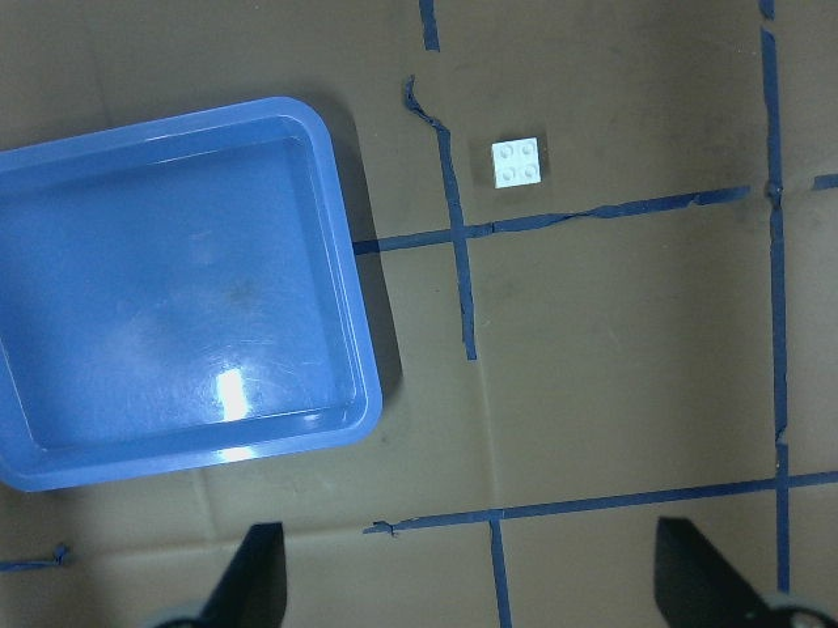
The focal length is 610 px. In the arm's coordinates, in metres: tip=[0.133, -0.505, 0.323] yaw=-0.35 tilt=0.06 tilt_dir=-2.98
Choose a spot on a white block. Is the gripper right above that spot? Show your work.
White block: pixel (516, 166)
Where the gripper would land: (458, 330)
Offset right in the picture ≈ 0.043 m
Offset up in the picture ≈ 0.123 m
Picture right, in the arm's axes = (cos(yaw), sin(yaw)) = (cos(-0.35), sin(-0.35)) = (0.939, -0.343)
Picture up, in the arm's axes = (-sin(yaw), cos(yaw)) = (0.343, 0.939)
Move = offset right * picture right + offset up * picture up = 0.043 * (0.939, -0.343) + 0.123 * (0.343, 0.939) = (0.083, 0.101) m
Target = tip + move = (0.133, -0.505) + (0.083, 0.101) = (0.216, -0.404) m
Length of the move = sqrt(0.083^2 + 0.101^2) = 0.131 m
Lined up (within 0.02 m)? 0.131 >= 0.02, so no
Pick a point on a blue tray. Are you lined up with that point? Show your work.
Blue tray: pixel (185, 330)
Where the gripper would land: (458, 330)
Offset right in the picture ≈ -0.220 m
Offset up in the picture ≈ 0.003 m
Picture right, in the arm's axes = (cos(yaw), sin(yaw)) = (cos(-0.35), sin(-0.35)) = (0.939, -0.343)
Picture up, in the arm's axes = (-sin(yaw), cos(yaw)) = (0.343, 0.939)
Move = offset right * picture right + offset up * picture up = -0.220 * (0.939, -0.343) + 0.003 * (0.343, 0.939) = (-0.206, 0.078) m
Target = tip + move = (0.133, -0.505) + (-0.206, 0.078) = (-0.073, -0.427) m
Length of the move = sqrt((-0.206)^2 + 0.078^2) = 0.220 m
Lined up (within 0.02 m)? 0.220 >= 0.02, so no
